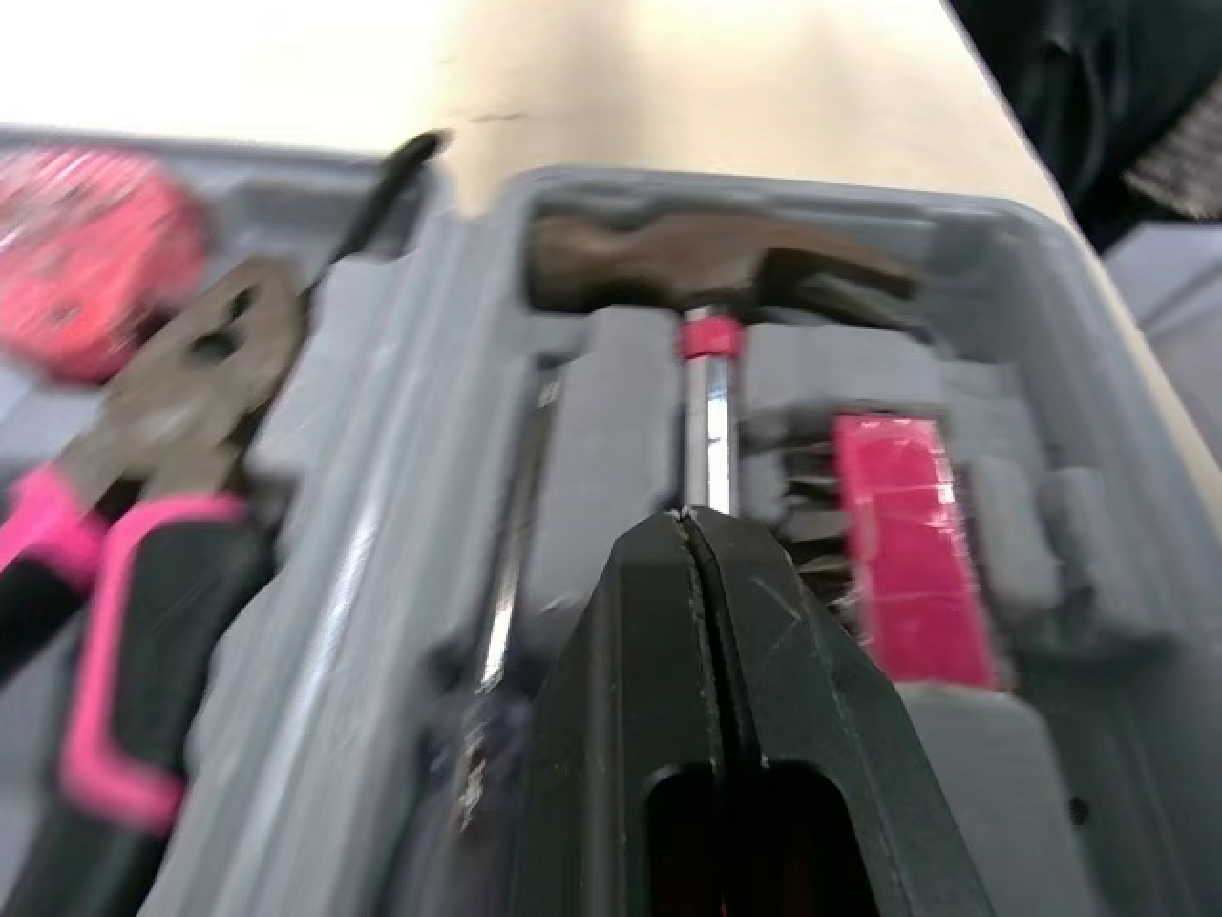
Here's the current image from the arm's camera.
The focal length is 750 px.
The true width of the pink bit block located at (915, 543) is 1.8 centimetres.
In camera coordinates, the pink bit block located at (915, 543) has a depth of 10.8 centimetres.
